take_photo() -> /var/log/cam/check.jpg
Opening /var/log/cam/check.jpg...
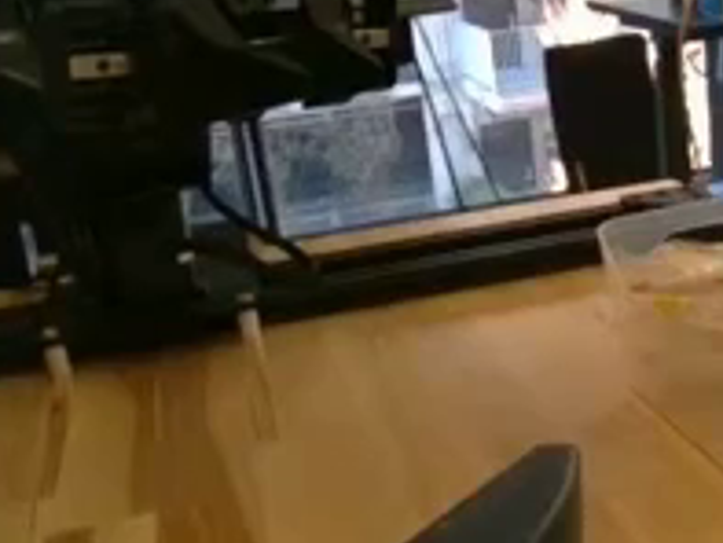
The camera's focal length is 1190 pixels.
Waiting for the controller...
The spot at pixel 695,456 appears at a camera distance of 0.51 meters.
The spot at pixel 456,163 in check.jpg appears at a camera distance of 3.91 meters.
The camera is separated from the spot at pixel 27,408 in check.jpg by 0.70 meters.
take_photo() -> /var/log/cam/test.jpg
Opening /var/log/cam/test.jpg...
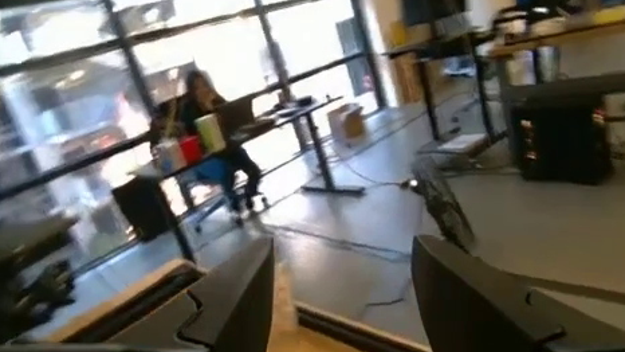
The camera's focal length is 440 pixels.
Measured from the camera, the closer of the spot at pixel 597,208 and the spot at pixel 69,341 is the spot at pixel 69,341.
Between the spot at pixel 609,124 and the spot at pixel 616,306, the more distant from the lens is the spot at pixel 609,124.
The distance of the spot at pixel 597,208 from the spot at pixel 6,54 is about 4.12 meters.
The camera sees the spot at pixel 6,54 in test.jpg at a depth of 3.26 meters.
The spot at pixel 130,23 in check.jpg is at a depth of 0.57 meters.
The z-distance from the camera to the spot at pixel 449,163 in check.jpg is 3.91 meters.
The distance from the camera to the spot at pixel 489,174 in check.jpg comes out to 3.92 meters.
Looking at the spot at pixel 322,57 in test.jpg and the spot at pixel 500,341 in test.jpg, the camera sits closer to the spot at pixel 500,341 in test.jpg.
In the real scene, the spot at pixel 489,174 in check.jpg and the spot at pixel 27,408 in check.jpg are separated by 3.30 meters, point to point.
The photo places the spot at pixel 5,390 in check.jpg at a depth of 0.74 meters.
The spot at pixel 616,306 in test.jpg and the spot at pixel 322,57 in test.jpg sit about 4.10 meters from each other.
